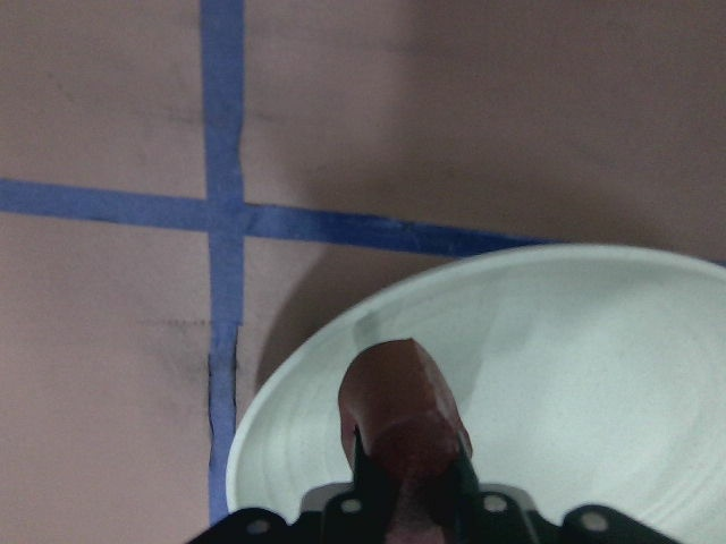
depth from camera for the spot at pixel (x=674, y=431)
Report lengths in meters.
0.195
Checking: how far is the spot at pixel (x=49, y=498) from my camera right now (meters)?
0.214
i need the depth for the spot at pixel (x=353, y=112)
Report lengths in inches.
5.2
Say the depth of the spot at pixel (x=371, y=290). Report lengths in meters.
0.162
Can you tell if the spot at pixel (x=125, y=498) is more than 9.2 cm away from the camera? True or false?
true
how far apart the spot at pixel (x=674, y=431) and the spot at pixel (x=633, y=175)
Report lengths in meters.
0.109
